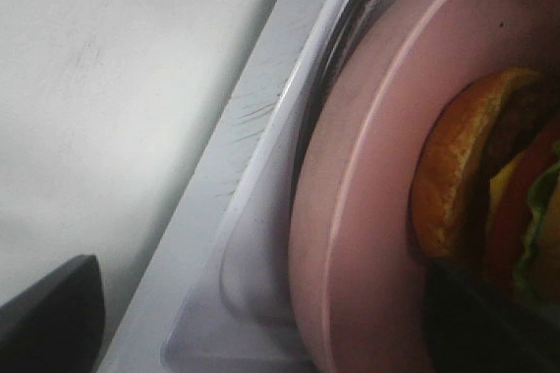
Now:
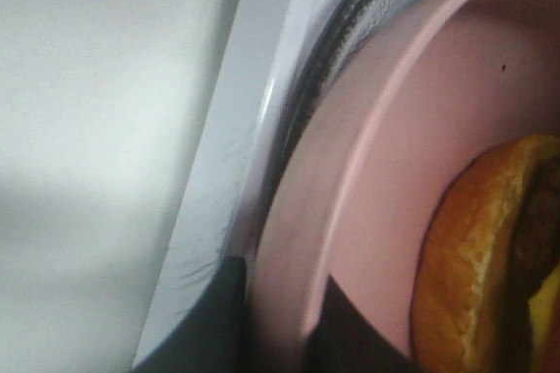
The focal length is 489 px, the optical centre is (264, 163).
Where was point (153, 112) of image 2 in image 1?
out of view
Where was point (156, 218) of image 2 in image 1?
[217, 75]
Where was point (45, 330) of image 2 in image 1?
[126, 142]
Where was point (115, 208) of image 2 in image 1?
[190, 57]
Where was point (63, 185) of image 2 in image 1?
[158, 26]
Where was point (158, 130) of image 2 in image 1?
[232, 0]
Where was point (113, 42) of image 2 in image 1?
out of view
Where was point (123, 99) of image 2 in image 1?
out of view
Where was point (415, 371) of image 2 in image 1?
on the gripper
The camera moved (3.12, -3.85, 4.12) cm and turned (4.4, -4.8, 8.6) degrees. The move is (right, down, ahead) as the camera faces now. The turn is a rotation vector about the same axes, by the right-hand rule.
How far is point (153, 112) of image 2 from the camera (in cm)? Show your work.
Match in image 1: out of view, so can't triangulate
Estimated depth ≈ 16.5 cm
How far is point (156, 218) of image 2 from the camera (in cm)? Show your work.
Match in image 1: (217, 75)
Lens distortion: small
Without the rotation = (217, 75) rotated by (-4.4, 4.8, -8.6) degrees = (249, 118)
Disparity in y = 118 - 218 = -100 px
Pixels from centre = 118 - 163 = -45 px
Depth = (focal length · move down - pixels from centre · move ahead) / disparity = (489 · (-3.85) - (-45) · 4.12) / (-100) = (-1882.65 - (-185.4)) / (-100) = -1697.25 / (-100) = 17.0 cm
